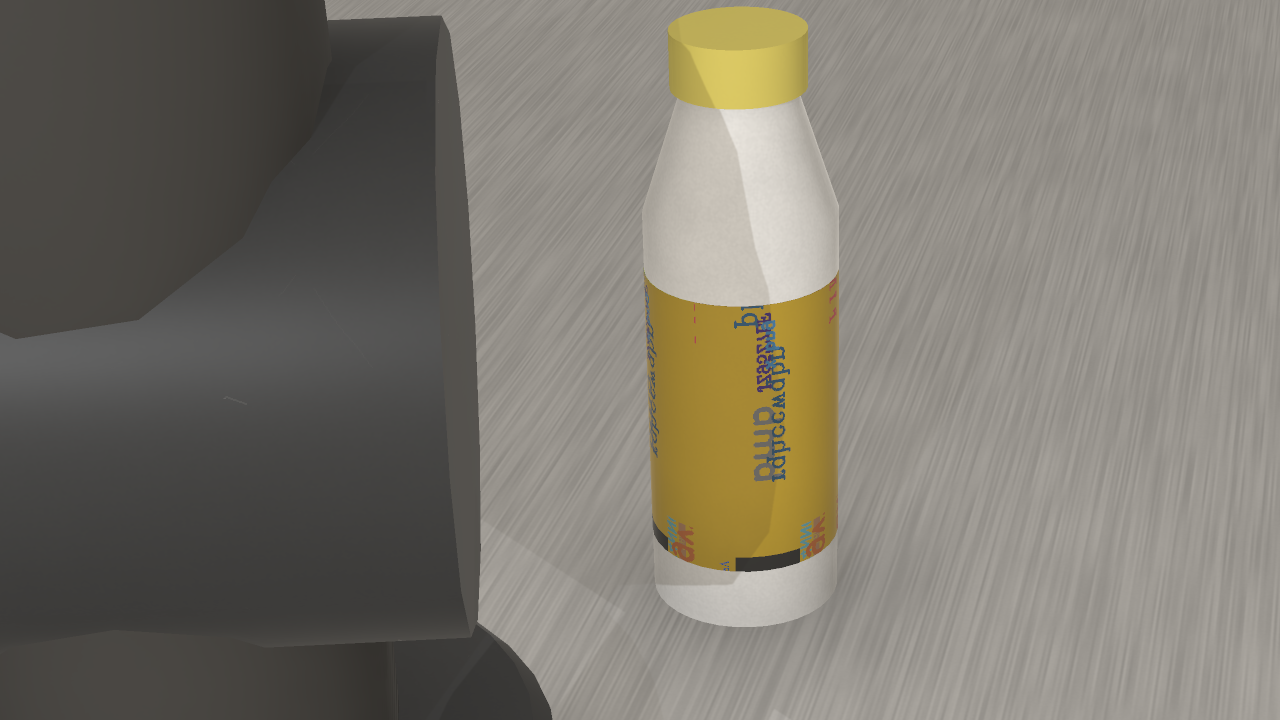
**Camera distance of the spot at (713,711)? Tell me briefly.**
Along the camera's viewing axis, the spot at (713,711) is 50.6 centimetres out.

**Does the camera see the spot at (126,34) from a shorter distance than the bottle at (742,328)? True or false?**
True

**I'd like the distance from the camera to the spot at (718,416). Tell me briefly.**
From the viewpoint of this photo, the spot at (718,416) is 51.2 centimetres away.

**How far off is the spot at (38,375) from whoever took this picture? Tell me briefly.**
The spot at (38,375) appears at a camera distance of 35.0 centimetres.

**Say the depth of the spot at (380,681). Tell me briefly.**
In camera coordinates, the spot at (380,681) has a depth of 42.3 centimetres.

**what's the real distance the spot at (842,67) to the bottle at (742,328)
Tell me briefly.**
From the spot at (842,67) to the bottle at (742,328) it is 40.3 centimetres.

